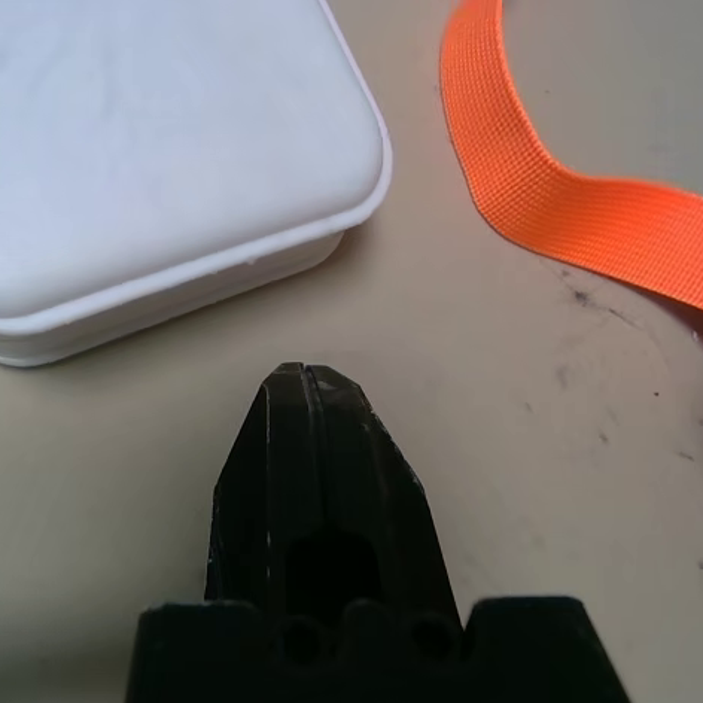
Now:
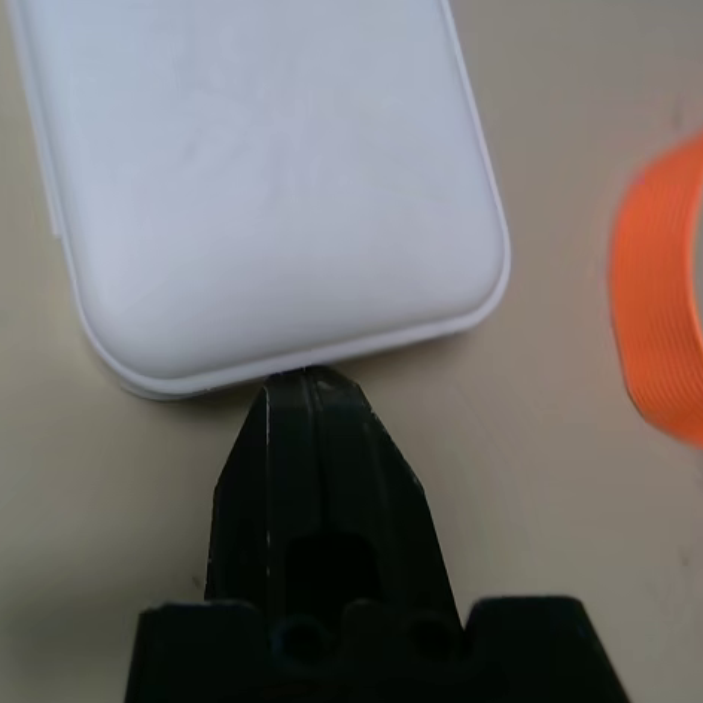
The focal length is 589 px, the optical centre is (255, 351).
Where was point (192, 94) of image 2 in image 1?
out of view
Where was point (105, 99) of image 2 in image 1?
out of view
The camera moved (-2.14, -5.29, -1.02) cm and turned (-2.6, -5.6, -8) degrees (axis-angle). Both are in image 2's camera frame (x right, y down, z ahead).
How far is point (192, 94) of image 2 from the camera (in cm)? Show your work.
In image 1: out of view, so can't triangulate
Depth ≈ 12.4 cm
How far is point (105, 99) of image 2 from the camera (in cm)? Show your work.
In image 1: out of view, so can't triangulate
Depth ≈ 12.2 cm
